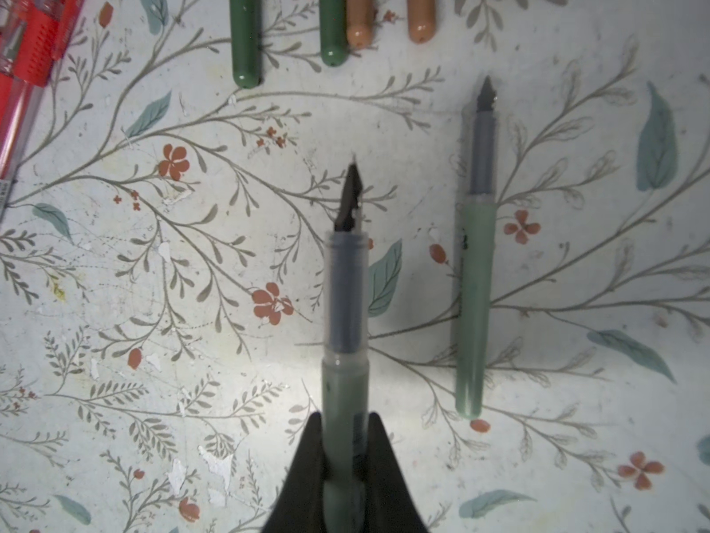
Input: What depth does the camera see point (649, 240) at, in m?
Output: roughly 0.113 m
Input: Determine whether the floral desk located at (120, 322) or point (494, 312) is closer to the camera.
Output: point (494, 312)
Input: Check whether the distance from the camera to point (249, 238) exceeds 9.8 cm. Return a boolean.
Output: true
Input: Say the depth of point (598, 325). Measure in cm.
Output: roughly 11.9 cm
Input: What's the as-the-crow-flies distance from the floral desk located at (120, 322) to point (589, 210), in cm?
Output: roughly 21.6 cm
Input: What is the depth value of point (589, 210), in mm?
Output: roughly 115 mm
